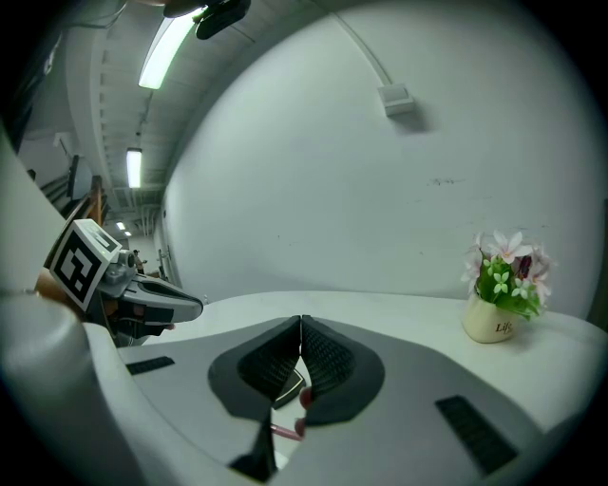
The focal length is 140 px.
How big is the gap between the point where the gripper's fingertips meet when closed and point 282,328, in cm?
1.9

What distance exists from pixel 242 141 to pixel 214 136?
1.437ft

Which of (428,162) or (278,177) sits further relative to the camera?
(278,177)

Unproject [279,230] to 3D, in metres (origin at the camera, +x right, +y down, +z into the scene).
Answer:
(-0.098, -0.059, 0.590)

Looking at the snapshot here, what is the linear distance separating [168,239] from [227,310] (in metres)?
3.13

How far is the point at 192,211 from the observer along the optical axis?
3.870 feet

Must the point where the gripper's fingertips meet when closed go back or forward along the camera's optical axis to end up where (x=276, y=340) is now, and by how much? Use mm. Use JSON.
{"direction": "back", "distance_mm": 29}

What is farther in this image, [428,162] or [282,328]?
[428,162]

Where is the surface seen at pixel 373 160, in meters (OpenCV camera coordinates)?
(0.201, -0.239, 0.354)

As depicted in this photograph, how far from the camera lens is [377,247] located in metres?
0.39

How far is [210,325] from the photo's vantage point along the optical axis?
1.145ft

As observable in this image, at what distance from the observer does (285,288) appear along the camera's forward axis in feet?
2.06

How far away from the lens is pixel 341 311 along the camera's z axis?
14.19 inches

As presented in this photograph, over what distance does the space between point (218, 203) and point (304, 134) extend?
710 millimetres

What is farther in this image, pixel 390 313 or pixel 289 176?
pixel 289 176

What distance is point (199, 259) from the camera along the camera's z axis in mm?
1259

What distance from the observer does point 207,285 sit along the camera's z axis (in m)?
1.24

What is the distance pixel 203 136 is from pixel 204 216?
70.9cm

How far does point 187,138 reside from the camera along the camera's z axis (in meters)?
1.16

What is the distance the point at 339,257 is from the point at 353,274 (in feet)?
0.24

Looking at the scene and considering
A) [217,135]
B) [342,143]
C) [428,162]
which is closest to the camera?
[428,162]

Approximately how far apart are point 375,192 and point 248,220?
58.2cm

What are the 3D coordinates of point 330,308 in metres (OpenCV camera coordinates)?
(0.075, 0.183, 0.385)

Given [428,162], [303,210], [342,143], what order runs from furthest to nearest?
[303,210] > [342,143] > [428,162]

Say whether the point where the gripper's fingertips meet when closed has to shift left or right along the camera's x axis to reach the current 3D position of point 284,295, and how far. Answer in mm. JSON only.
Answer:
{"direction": "left", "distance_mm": 63}

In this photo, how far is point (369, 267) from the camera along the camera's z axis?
0.42 meters

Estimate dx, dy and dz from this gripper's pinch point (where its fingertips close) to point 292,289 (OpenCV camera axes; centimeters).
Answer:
(-4.2, 13.9, 49.7)
